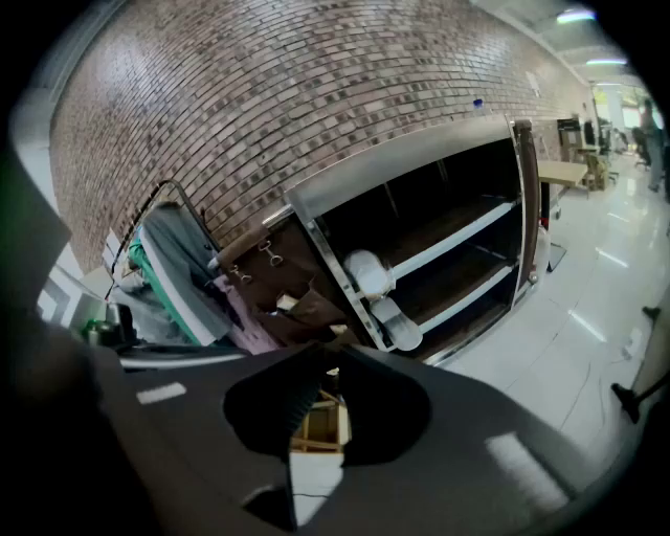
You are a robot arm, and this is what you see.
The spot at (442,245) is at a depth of 16.9 inches.
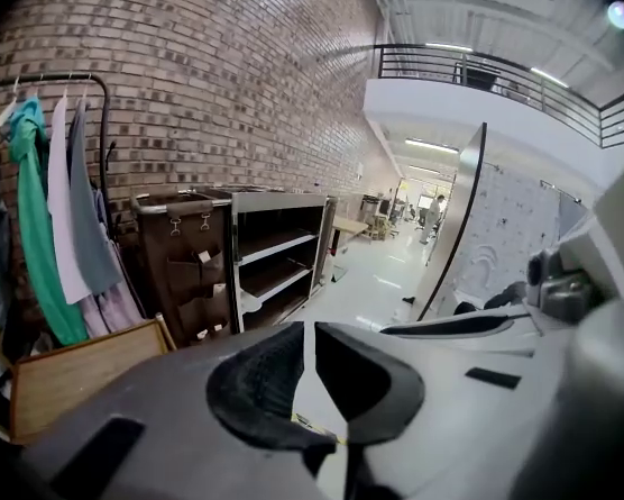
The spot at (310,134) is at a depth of 59.4 inches.
